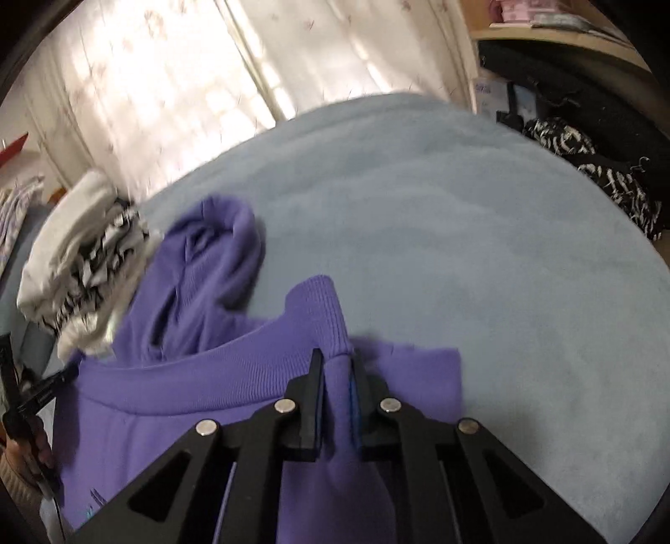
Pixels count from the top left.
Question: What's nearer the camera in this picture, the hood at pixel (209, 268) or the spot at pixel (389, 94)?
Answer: The hood at pixel (209, 268)

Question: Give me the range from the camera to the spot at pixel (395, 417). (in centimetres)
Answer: 6.9 cm

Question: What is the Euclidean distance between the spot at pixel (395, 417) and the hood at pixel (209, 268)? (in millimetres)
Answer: 282 mm

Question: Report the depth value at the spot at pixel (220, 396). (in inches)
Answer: 6.2 in

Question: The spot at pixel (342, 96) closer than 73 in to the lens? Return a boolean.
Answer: True

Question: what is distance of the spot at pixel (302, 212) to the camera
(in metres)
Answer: 0.333 m

